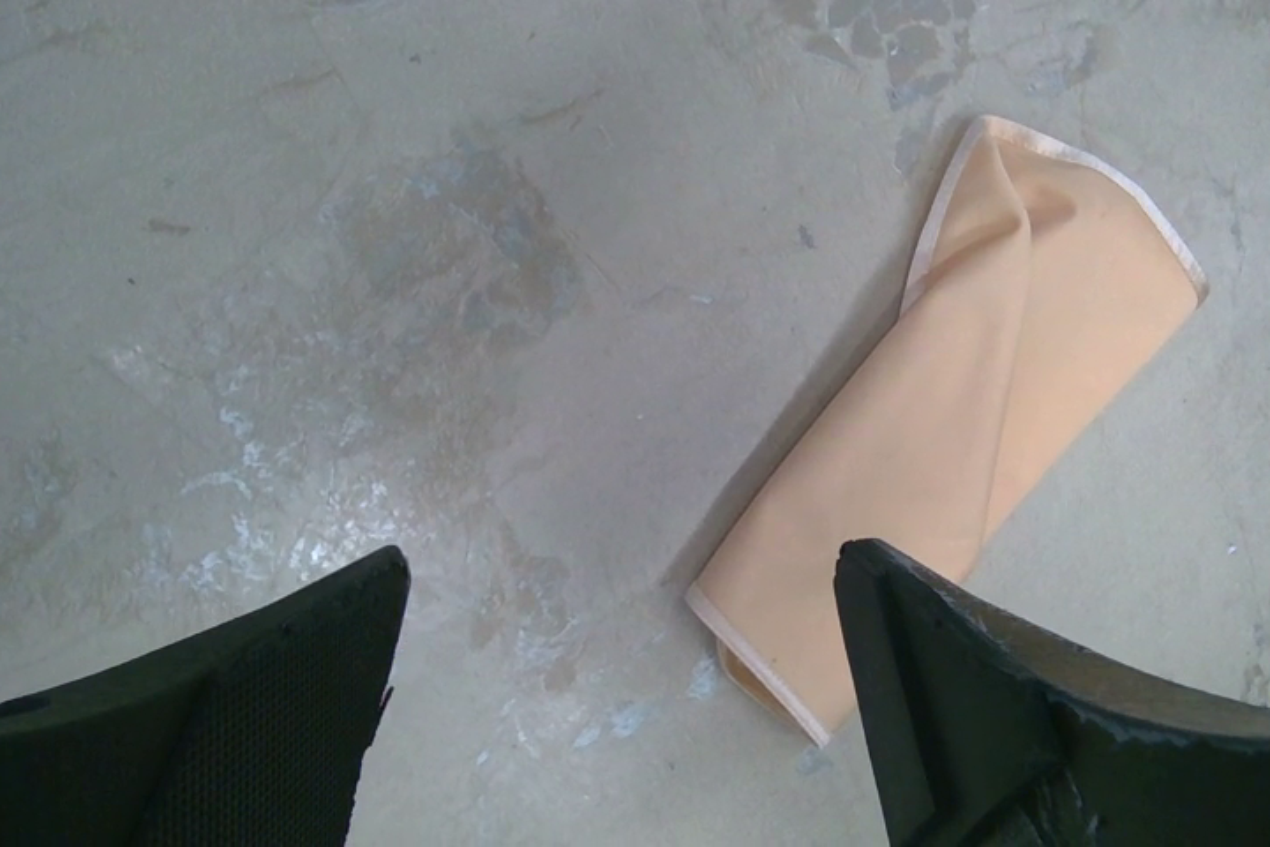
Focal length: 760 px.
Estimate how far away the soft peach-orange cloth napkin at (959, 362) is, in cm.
31.2
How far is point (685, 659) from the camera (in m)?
0.32
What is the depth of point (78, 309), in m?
0.25
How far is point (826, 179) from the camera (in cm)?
31.8
